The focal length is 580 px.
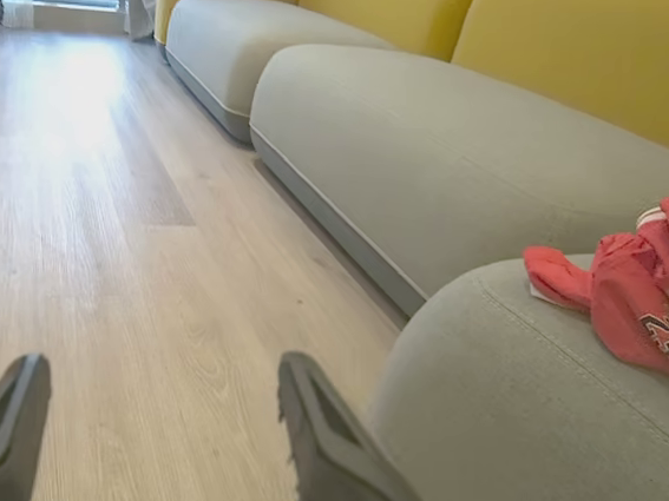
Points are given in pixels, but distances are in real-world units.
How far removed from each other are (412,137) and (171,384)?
2.020 ft

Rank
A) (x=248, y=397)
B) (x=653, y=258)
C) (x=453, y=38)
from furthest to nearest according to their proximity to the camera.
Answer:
(x=453, y=38)
(x=248, y=397)
(x=653, y=258)

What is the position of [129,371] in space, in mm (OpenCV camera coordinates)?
(-311, 186, 836)

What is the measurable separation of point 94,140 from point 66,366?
108.9 cm

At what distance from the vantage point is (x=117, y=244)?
117.2cm

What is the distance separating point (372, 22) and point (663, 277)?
1.975 metres

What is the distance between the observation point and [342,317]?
1126 mm

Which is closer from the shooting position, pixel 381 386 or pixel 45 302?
pixel 381 386

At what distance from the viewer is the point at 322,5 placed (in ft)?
8.551

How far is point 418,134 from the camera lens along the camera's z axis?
1.113 m

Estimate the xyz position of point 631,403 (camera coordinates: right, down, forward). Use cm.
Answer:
(21.3, 11.4, 47.9)

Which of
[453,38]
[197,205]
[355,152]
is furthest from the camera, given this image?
[453,38]

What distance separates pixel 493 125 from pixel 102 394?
32.31 inches

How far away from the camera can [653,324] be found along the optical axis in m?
0.488

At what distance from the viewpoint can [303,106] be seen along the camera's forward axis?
1.457m

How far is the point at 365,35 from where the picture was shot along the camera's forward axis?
1991 millimetres

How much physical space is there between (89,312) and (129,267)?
18.5 centimetres

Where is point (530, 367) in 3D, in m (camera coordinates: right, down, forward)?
(0.160, 0.100, 0.535)

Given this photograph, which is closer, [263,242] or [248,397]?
[248,397]

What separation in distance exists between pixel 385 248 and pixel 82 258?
1.941 ft

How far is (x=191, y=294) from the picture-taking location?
107.4 cm

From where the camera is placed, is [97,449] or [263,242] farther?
[263,242]

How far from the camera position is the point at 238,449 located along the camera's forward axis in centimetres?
76.1
